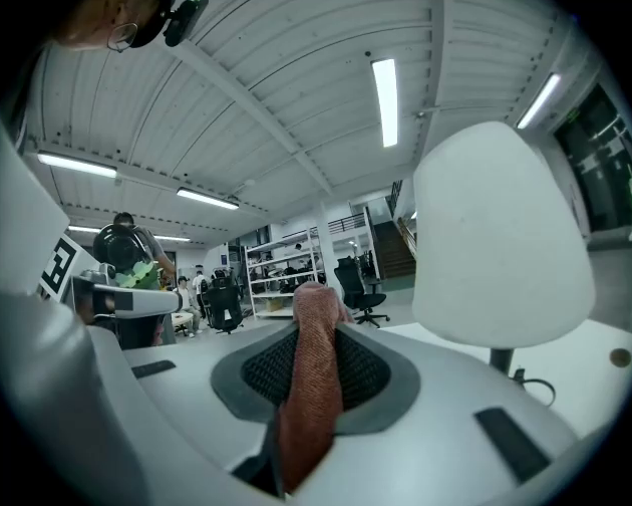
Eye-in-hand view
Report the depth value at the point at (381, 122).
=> approx. 1.29 m
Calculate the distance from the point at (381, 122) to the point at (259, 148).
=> approx. 1.71 m
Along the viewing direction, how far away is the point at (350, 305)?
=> approx. 2.16 m
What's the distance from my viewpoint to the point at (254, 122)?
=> approx. 1.46 m
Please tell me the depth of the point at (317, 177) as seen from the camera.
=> approx. 2.66 m
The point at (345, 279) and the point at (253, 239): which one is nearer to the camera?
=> the point at (345, 279)
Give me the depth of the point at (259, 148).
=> approx. 1.90 m
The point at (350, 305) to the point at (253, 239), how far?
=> approx. 4.62 m
